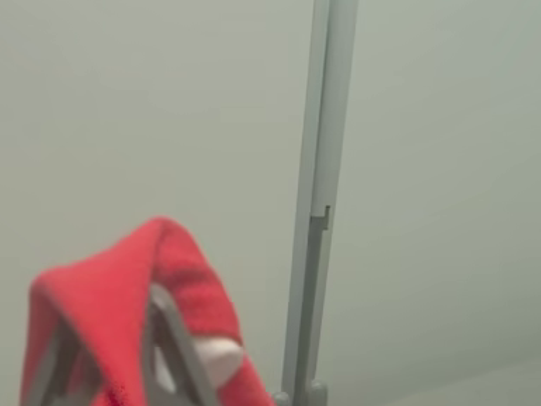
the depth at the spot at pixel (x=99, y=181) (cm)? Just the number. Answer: 73.3
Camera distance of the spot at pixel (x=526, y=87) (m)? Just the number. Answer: 1.186
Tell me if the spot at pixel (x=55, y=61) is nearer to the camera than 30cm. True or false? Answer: false
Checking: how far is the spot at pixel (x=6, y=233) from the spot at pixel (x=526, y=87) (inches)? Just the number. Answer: 34.1
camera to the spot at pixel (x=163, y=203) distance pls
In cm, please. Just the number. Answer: 78.3
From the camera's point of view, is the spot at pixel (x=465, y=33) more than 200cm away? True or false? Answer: false
